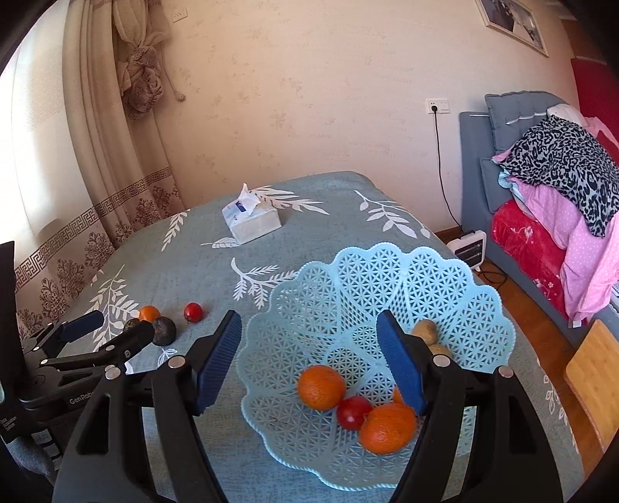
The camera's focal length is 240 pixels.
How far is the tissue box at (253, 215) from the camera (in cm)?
44.1
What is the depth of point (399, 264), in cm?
22.9
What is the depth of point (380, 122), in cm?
108.4
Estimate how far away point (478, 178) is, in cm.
111.0
